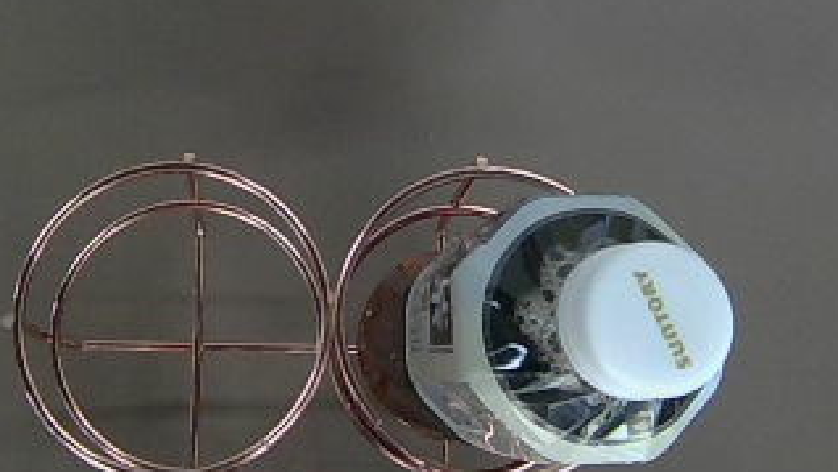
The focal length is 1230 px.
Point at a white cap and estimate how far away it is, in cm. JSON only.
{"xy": [641, 307], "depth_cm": 27.2}
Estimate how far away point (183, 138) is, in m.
0.493
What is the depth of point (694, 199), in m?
0.489
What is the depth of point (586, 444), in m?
0.288
